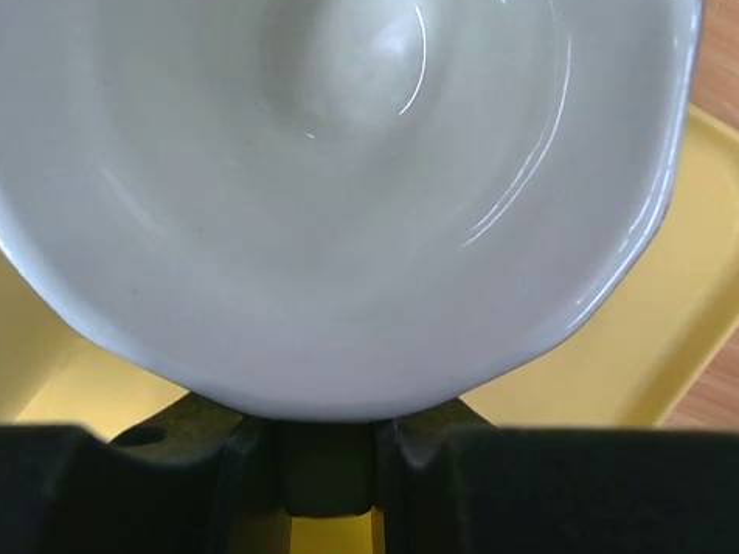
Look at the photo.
Depth estimate for point (194, 424), please.
A: 75 centimeters B: 36 centimeters C: 8 centimeters D: 17 centimeters
C
Distance between point (131, 273) and point (194, 424) please
2 centimeters
In this picture, how far from the camera is point (287, 230)?
A: 9 centimeters B: 14 centimeters
A
Estimate the distance from the camera to point (197, 379).
A: 8 centimeters B: 20 centimeters C: 12 centimeters D: 5 centimeters
A
Which is closer to where the photo was taken from, point (533, 115) or point (686, 205)?
A: point (533, 115) B: point (686, 205)
A
What margin of depth does point (657, 421) have over point (131, 273)?
A: 24 centimeters B: 13 centimeters
B
